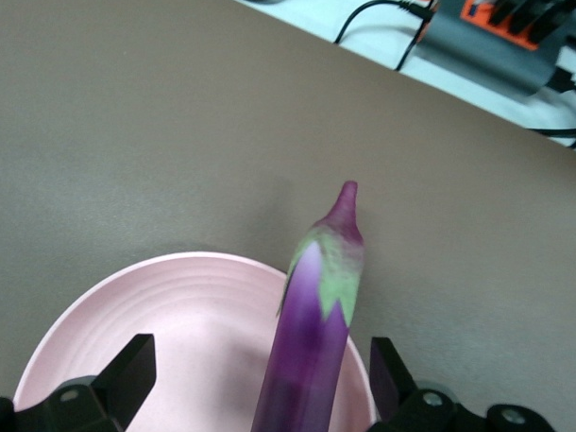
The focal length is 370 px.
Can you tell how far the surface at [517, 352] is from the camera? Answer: 24.4 cm
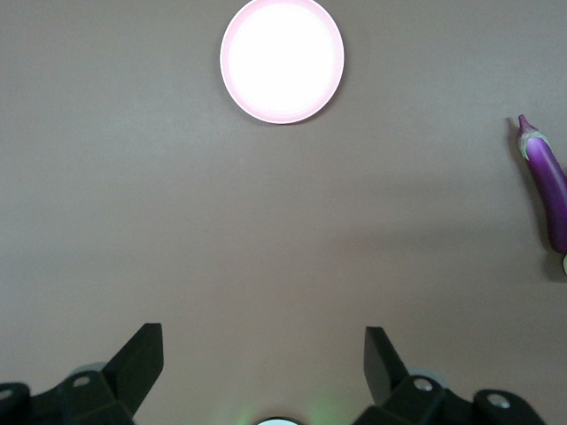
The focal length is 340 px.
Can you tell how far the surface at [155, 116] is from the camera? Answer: 59.5 cm
